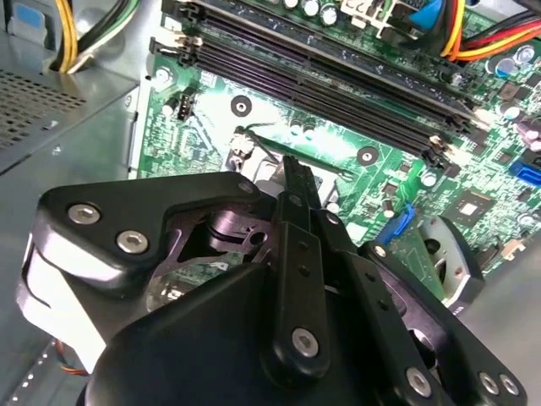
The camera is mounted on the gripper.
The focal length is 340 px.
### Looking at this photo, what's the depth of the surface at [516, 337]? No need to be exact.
9 in

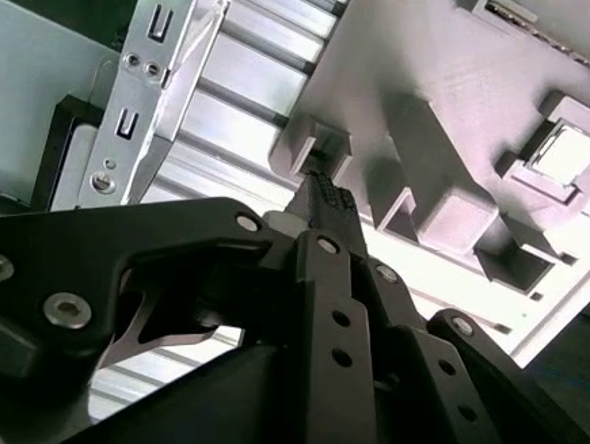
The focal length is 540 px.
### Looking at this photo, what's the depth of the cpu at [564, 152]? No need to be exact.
14 in

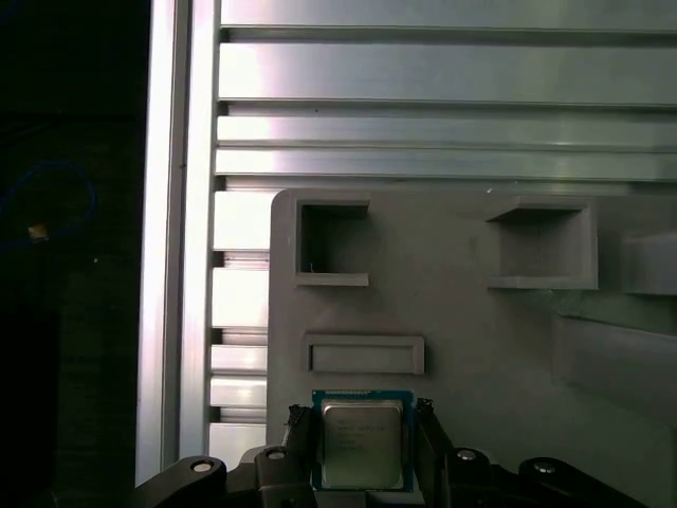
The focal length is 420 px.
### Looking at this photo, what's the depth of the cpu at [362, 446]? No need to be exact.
6 in

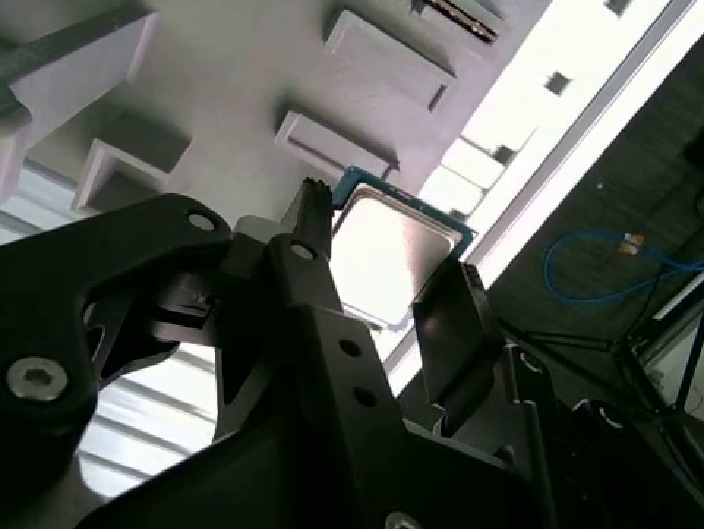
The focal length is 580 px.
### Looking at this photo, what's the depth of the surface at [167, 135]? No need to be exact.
11 in

